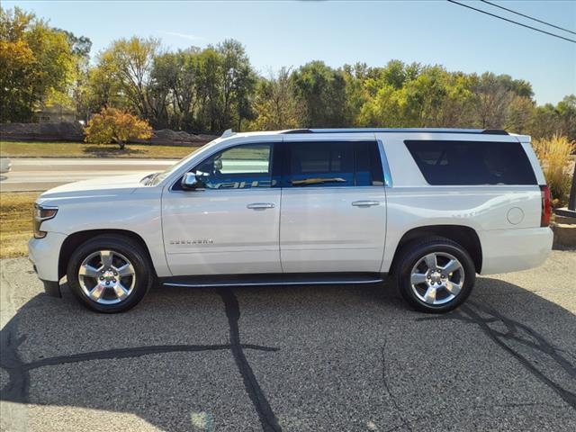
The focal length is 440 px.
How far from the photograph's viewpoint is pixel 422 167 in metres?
4.54

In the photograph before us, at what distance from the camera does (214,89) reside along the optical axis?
174 feet

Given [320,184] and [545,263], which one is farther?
[545,263]

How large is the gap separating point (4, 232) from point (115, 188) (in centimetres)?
541

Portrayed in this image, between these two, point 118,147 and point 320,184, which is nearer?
point 320,184

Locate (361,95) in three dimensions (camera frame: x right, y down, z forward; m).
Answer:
(8.95, -14.66, 53.88)

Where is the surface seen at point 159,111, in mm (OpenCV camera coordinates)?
(-15659, -12802, 53906)

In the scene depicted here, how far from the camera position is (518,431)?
272cm

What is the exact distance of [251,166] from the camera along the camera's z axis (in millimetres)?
4602

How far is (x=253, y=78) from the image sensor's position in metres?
53.2

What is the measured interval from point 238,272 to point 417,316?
186 cm

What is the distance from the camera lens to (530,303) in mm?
4867

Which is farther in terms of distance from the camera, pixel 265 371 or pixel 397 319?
pixel 397 319

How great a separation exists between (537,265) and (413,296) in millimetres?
1414

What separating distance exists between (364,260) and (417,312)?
783 millimetres

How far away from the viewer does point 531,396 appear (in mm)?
3092

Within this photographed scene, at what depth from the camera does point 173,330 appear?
13.4 feet

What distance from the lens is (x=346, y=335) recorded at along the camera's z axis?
158 inches

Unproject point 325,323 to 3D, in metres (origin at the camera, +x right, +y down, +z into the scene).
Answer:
(0.36, 1.04, 4.27)

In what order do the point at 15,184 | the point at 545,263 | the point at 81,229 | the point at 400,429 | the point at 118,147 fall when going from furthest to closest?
1. the point at 118,147
2. the point at 15,184
3. the point at 545,263
4. the point at 81,229
5. the point at 400,429

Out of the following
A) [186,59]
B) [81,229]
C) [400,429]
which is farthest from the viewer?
[186,59]

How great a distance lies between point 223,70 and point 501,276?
2015 inches

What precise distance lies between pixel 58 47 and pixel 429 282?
52.4 meters
